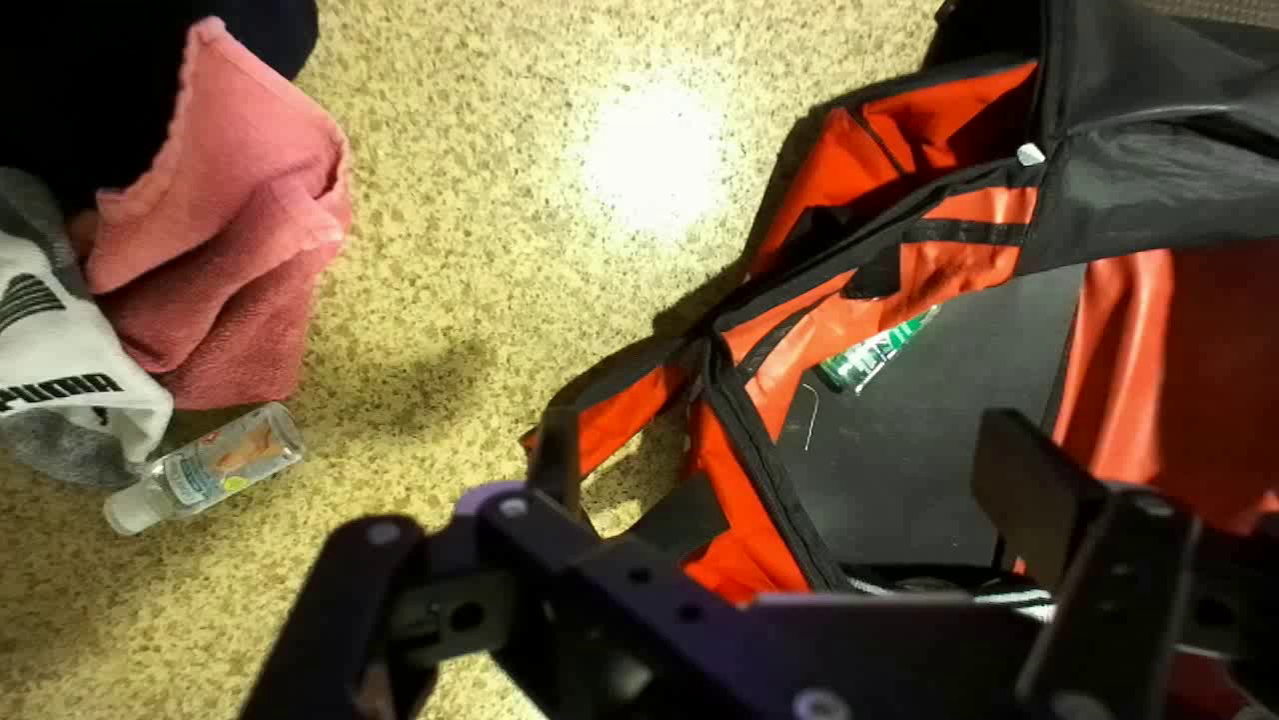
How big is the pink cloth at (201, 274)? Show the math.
True span ≈ 16.8 cm
Edges: (165, 386), (270, 68)
Apparent span = √((270 - 165)² + (386 - 68)²) = 335 px
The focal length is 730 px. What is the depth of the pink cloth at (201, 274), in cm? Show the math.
Depth = focal length × true span / apparent span = 730 × 16.8 / 335 = 36.6 cm
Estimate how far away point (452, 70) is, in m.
0.40
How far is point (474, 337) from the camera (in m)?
0.43
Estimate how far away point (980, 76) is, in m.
0.39
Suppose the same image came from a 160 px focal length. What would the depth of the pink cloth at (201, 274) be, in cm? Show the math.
Depth = focal length × true span / apparent span = 160 × 16.8 / 335 = 8.0 cm
